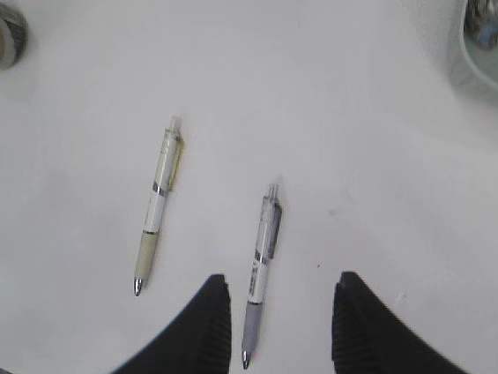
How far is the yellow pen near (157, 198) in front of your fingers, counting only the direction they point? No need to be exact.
22 cm
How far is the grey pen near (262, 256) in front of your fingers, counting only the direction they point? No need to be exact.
18 cm
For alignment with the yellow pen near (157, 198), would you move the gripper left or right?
left
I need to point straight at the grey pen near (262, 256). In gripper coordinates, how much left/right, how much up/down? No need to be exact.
1 cm to the left, then 11 cm down
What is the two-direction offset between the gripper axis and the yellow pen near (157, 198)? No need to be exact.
9 cm to the left, then 7 cm down
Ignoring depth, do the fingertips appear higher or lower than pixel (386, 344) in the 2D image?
higher
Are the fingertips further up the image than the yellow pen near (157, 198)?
no
